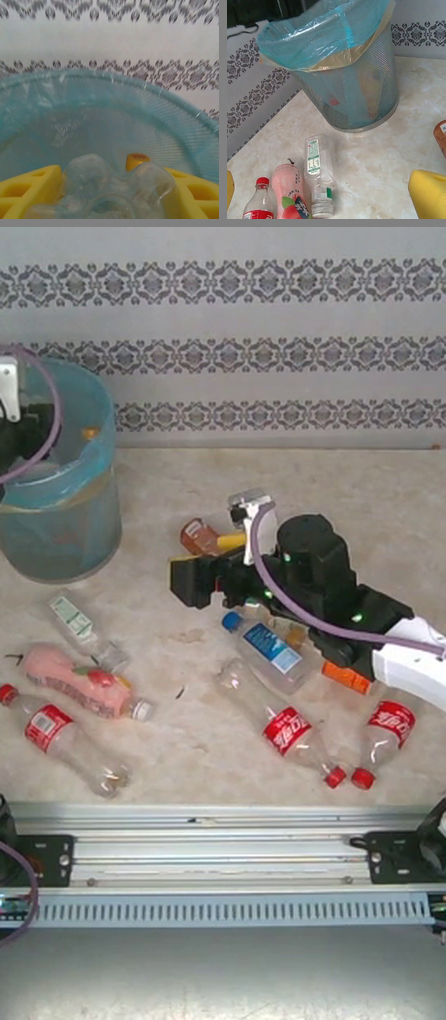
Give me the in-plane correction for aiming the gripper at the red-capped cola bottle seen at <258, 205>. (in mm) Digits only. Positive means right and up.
[-127, -263]
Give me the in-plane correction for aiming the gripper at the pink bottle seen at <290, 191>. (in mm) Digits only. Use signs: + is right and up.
[-58, -223]
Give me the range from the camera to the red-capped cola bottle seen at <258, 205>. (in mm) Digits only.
368
